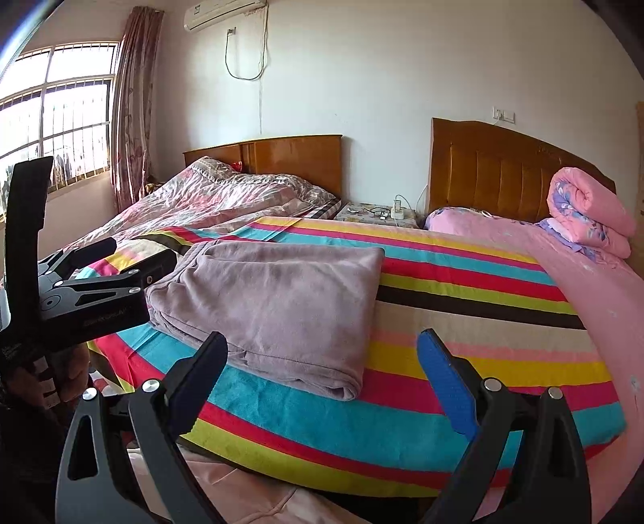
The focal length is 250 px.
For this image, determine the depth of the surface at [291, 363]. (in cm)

21.6 cm.

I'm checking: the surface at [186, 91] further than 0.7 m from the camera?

Yes.

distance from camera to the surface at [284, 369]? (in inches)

It's roughly 8.6 in from the lens.

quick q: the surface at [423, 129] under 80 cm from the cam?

No.

